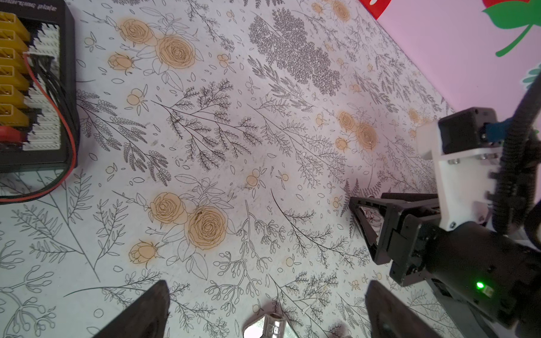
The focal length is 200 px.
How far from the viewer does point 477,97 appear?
445mm

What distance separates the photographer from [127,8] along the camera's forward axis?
220 millimetres

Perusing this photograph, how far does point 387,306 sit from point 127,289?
7.46 inches

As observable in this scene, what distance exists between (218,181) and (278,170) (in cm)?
7.2

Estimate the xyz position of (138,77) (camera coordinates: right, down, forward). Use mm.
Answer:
(-134, -87, 207)

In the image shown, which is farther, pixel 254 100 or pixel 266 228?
pixel 254 100

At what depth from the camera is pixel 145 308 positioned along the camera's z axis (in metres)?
0.074

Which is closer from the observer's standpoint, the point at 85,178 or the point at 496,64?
the point at 85,178

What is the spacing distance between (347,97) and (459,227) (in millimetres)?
217

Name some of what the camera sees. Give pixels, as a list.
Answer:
- black charging board (27, 81)

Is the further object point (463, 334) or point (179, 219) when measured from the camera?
point (463, 334)

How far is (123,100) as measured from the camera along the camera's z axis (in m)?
0.196

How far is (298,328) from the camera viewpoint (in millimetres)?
208

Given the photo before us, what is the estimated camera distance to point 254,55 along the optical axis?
270mm

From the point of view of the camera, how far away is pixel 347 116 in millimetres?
312

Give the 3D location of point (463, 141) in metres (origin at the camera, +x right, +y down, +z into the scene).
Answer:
(0.154, -0.021, 0.162)

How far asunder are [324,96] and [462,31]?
31.9cm

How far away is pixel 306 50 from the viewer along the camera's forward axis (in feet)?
1.020
